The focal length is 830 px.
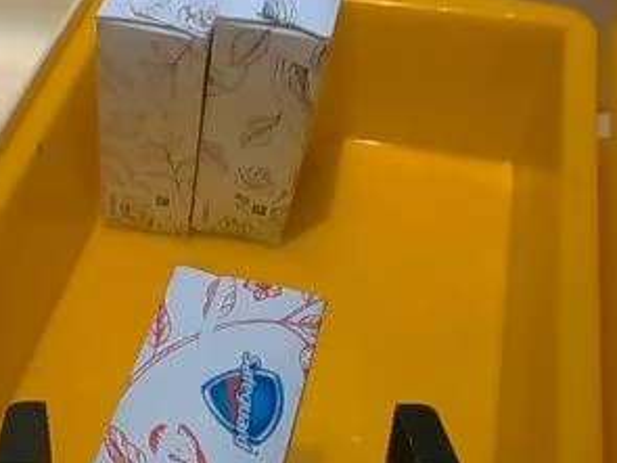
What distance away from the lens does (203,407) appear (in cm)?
16.0

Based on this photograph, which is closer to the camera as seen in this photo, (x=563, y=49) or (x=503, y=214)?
(x=563, y=49)

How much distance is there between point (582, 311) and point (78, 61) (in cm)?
17.9

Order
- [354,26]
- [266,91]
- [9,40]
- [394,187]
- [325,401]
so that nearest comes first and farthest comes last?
1. [266,91]
2. [325,401]
3. [354,26]
4. [394,187]
5. [9,40]

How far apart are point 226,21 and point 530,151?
0.141 meters

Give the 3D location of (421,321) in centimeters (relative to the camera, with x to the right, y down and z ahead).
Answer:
(3.9, 3.2, 30.3)

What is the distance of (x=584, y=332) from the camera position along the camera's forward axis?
8.63 inches

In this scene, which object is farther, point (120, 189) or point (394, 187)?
point (394, 187)

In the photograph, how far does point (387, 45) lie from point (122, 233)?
0.407ft

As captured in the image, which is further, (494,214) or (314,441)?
(494,214)

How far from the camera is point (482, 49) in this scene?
0.317m

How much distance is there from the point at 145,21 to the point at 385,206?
0.133 meters

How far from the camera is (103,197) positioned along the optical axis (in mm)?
304

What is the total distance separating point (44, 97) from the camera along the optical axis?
267 millimetres

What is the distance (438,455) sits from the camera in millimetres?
159

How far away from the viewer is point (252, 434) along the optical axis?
158mm

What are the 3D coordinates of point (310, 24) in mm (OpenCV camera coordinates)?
(0, -60, 245)

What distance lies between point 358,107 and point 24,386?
17.4cm

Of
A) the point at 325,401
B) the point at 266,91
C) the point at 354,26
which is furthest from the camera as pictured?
the point at 354,26

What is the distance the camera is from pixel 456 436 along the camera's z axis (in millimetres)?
275

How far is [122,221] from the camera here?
1.026 feet

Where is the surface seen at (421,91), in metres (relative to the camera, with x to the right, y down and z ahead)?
(0.043, -0.054, 0.335)

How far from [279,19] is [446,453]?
5.44 inches
